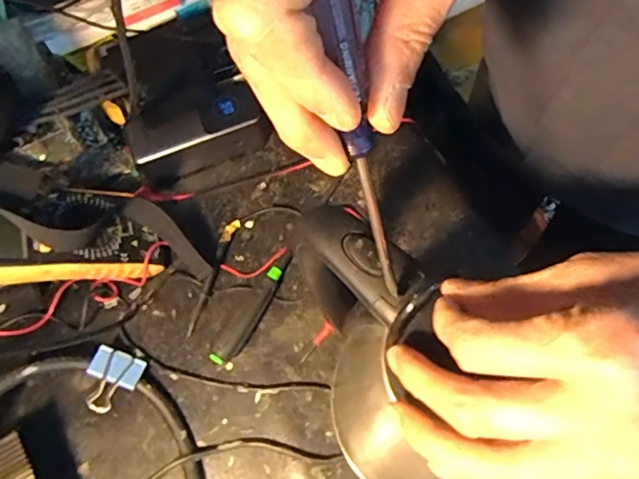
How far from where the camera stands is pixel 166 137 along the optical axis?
517 millimetres

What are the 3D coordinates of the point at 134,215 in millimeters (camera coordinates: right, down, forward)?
(-170, -22, 491)

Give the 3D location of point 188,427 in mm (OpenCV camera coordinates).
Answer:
(-111, 160, 454)

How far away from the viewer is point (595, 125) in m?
0.340

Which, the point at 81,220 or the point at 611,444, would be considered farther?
the point at 81,220

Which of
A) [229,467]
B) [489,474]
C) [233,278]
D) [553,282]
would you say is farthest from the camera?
[233,278]

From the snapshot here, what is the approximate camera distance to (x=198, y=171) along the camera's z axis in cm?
55.1

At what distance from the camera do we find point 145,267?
48.9 centimetres

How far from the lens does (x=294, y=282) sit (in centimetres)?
50.1

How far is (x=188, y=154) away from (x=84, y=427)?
0.881ft

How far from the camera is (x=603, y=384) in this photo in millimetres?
165

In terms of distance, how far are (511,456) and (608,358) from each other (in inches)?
2.15

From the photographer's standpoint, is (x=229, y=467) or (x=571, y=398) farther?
(x=229, y=467)

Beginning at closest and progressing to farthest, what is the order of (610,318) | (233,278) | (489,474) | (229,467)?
(610,318) < (489,474) < (229,467) < (233,278)

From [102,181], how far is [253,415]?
0.944 feet

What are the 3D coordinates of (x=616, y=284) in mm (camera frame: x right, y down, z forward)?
(112, 17, 194)

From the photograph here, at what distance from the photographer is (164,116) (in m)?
0.492

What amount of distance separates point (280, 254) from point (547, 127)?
10.17 inches

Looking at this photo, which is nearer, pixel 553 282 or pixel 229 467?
pixel 553 282

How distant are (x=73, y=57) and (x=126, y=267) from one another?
0.859ft

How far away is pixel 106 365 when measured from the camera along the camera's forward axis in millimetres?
457

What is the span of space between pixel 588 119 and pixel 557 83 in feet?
0.107

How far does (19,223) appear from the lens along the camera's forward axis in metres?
0.429
